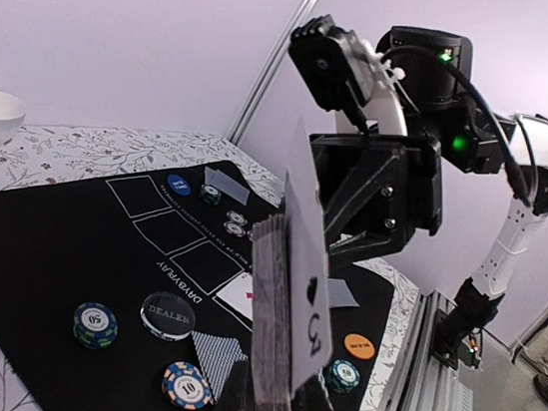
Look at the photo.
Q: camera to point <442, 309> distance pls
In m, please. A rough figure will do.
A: I'd say 0.72 m.
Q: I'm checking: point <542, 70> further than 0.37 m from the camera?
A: yes
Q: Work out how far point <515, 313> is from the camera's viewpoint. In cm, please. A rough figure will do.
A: That's 70 cm.
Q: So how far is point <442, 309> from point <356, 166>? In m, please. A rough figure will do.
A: The distance is about 0.70 m.
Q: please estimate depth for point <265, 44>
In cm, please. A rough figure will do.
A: Close to 88 cm.
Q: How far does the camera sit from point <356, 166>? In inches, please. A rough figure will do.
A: Estimated at 7 in.
